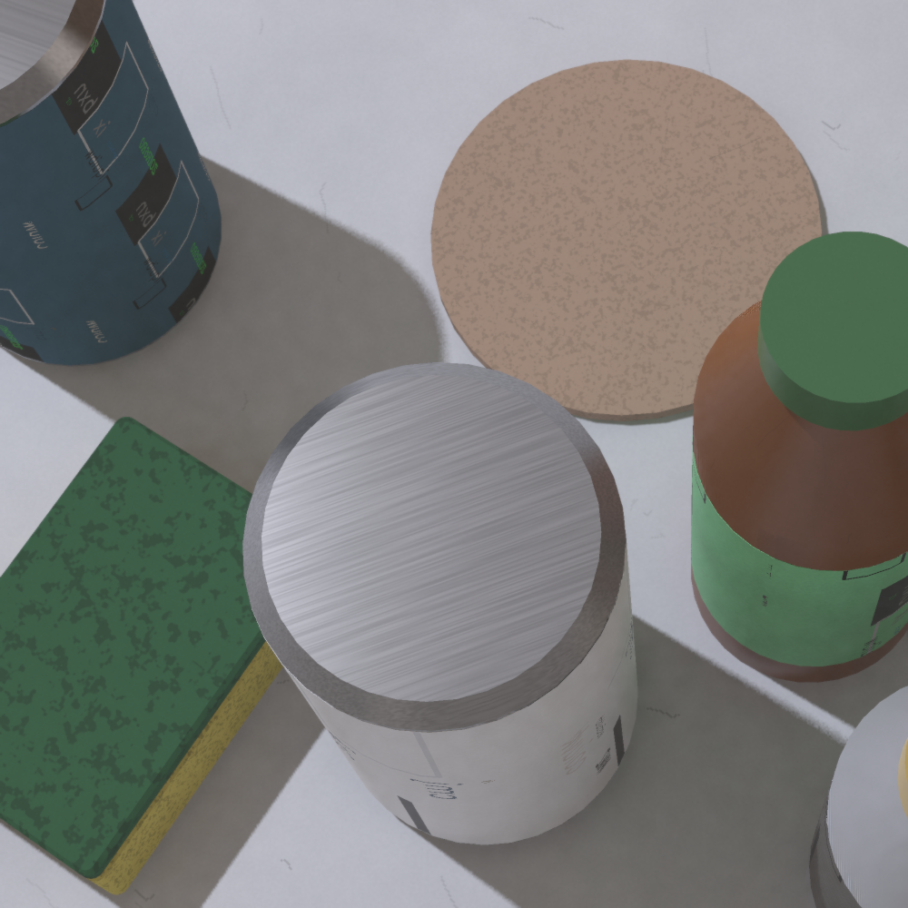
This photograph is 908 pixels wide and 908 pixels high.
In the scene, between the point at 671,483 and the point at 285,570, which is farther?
the point at 671,483

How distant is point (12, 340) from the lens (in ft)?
1.705

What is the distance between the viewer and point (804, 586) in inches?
16.58

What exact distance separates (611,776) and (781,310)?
15.1cm

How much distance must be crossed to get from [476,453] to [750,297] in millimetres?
151

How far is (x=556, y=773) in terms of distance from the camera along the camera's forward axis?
43.4cm

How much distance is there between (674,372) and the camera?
1.684 feet

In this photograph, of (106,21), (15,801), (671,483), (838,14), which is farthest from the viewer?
(838,14)

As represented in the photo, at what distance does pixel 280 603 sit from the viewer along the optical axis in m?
0.380

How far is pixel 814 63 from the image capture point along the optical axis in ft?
1.773

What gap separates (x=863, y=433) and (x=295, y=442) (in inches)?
3.82

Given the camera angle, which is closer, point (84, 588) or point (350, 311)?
point (84, 588)

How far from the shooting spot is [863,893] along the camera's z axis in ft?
1.285

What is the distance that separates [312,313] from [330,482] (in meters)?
0.150

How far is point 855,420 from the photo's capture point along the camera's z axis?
36.5cm

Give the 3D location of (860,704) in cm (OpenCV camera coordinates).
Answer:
(8.8, 5.4, 48.8)

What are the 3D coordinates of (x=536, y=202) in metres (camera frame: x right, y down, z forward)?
(0.019, -0.059, 0.531)
